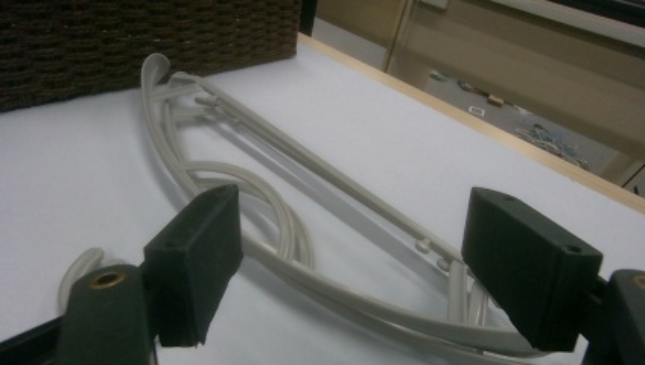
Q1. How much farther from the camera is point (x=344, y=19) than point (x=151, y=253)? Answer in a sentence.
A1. My estimate is 176.1 centimeters.

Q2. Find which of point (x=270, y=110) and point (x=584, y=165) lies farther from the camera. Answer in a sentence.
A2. That would be point (x=584, y=165).

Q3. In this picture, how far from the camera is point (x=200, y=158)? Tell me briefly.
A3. Maybe 28.8 centimeters.

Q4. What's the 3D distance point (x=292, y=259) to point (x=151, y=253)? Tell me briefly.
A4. Approximately 15.0 centimeters.

